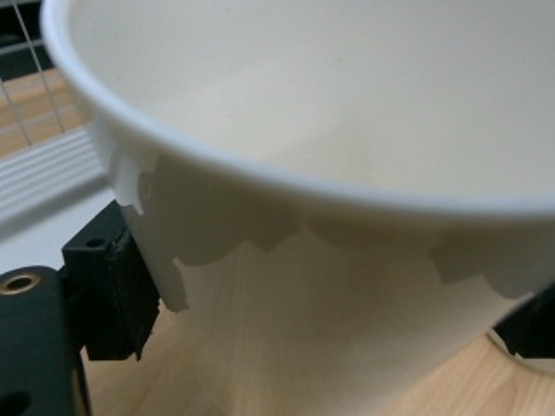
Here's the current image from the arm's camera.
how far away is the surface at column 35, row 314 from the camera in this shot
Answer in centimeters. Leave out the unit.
6.1
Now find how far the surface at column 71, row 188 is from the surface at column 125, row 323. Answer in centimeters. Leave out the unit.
21.2
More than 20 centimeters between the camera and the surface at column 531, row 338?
No.
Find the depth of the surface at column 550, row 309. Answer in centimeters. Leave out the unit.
7.4
